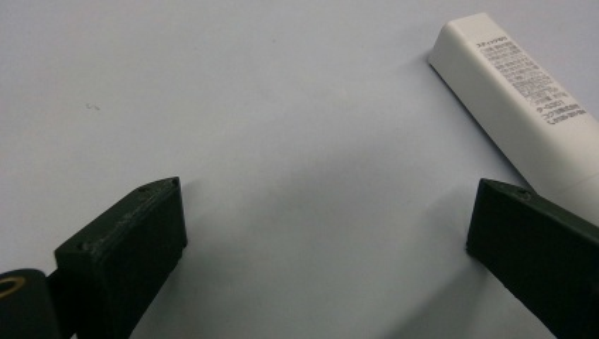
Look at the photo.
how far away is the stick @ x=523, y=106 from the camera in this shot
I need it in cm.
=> 9.6 centimeters.
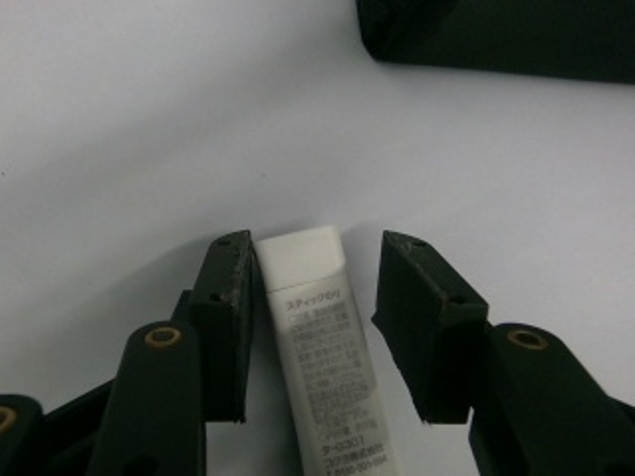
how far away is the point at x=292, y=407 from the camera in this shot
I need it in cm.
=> 9.5 centimeters.
